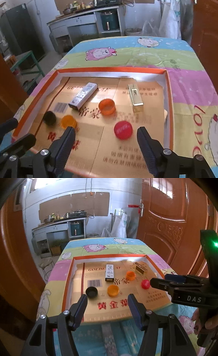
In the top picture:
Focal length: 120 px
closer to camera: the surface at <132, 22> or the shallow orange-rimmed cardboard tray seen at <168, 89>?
shallow orange-rimmed cardboard tray seen at <168, 89>
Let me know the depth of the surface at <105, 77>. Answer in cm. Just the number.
29.3
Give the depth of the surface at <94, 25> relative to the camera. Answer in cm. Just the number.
172.2
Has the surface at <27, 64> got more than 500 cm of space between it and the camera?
No
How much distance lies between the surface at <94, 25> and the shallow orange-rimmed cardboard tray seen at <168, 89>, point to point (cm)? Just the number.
186.9
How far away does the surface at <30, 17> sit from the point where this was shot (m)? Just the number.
1.926
